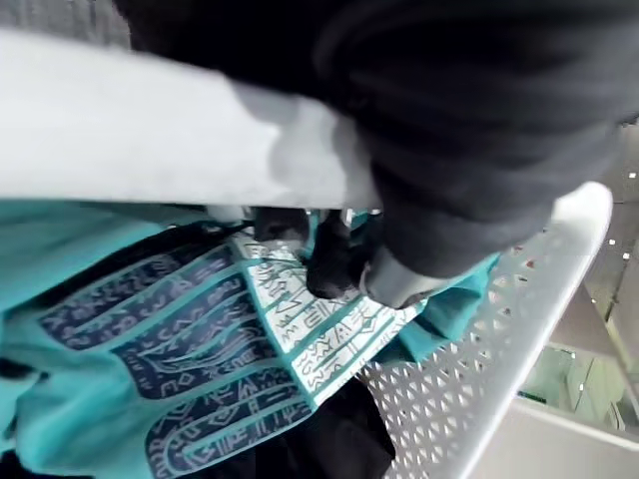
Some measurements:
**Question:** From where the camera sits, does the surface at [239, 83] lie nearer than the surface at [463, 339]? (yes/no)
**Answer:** yes

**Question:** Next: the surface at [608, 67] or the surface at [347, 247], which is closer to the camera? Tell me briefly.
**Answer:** The surface at [608, 67] sits closer.

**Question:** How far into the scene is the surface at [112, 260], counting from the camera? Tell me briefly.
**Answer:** It's roughly 0.110 m from the lens.

